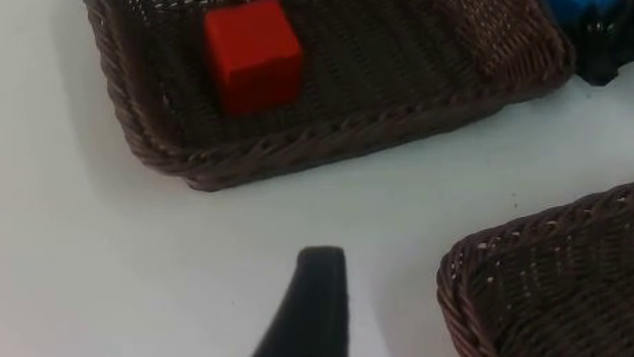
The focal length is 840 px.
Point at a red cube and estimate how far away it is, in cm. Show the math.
Position in the image: (257, 56)
Edges: (242, 4), (268, 108)
Span in pixels = sqrt((268 - 242)^2 + (108 - 4)^2) = 107 px
Physical span: about 7.0 cm
Depth = focal length * physical span / span in pixels = 840 * 7.0 / 107 = 55.0 cm
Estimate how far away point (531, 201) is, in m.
0.549
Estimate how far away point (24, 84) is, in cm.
57.1
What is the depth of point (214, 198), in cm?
52.7
